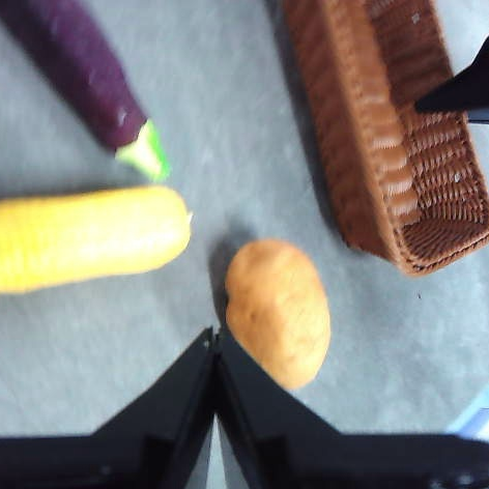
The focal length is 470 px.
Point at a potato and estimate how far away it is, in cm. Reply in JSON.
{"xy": [278, 311], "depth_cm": 26.9}
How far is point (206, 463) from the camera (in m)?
0.114
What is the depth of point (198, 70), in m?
0.338
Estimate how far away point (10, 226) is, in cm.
20.4
